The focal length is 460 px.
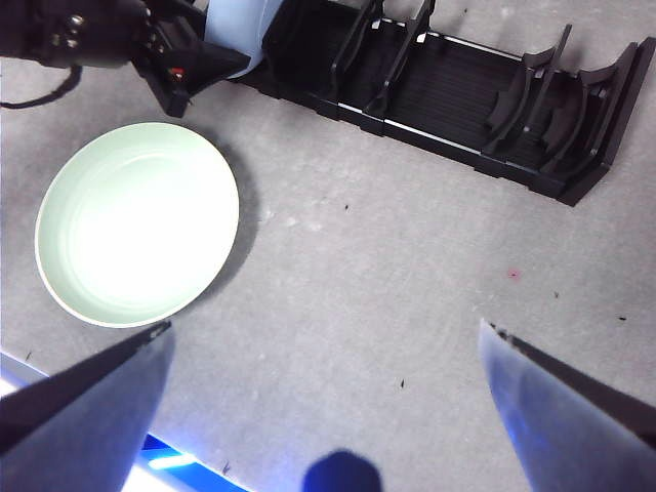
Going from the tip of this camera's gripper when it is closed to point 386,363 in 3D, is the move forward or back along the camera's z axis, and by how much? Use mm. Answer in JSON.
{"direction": "forward", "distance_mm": 260}

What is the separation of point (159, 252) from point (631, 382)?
1.393ft

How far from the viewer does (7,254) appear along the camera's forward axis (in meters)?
0.47

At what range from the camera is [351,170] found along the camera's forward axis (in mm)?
444

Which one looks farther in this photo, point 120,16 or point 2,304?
point 2,304

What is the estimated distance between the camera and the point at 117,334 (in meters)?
0.43

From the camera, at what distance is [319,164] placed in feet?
1.48

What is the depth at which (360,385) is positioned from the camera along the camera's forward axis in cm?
39.1

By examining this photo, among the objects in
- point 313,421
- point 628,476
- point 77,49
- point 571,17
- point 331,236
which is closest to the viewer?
point 628,476

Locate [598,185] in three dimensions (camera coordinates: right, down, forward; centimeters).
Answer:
(23.2, -5.3, 41.1)

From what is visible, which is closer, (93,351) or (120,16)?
(120,16)

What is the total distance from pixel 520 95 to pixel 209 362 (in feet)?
1.20

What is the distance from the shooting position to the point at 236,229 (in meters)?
0.44

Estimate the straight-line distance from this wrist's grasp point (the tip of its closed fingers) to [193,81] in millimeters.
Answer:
268

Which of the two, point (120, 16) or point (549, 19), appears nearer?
point (120, 16)

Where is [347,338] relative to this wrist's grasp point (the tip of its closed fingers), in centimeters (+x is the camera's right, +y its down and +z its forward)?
(1.0, 5.6, 26.9)

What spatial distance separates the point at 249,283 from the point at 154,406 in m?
0.32

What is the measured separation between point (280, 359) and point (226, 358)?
50 millimetres

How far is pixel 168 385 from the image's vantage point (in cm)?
41.2

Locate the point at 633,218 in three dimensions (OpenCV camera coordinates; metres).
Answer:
(0.256, -0.022, 0.399)

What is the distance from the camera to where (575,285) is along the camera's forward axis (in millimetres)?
391

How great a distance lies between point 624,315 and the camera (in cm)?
38.0

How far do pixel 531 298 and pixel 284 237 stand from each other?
0.23m

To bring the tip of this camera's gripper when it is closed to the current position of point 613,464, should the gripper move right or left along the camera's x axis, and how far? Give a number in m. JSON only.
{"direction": "right", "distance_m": 0.049}

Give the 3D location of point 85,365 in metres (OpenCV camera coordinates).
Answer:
(-0.053, 0.025, 0.098)

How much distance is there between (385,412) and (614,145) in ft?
0.89

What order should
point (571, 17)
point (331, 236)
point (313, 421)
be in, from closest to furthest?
point (313, 421)
point (331, 236)
point (571, 17)
